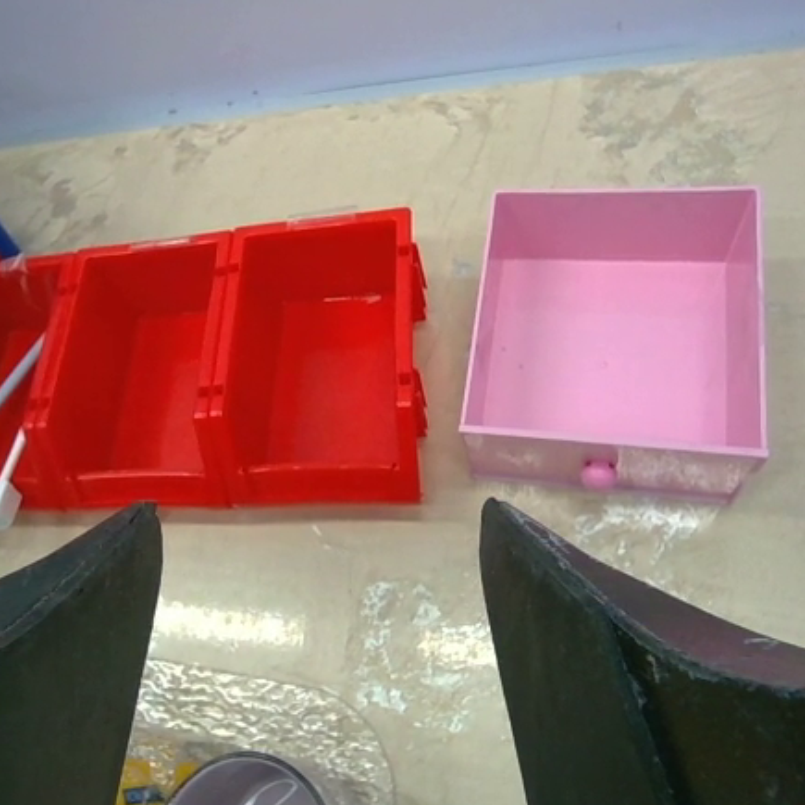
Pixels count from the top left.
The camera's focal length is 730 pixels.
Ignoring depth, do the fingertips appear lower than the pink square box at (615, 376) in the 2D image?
yes

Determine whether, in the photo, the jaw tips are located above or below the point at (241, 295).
below

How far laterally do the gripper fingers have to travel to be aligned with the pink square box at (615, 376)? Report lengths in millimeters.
right by 184

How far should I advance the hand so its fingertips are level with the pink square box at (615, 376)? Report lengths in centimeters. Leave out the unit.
23.6

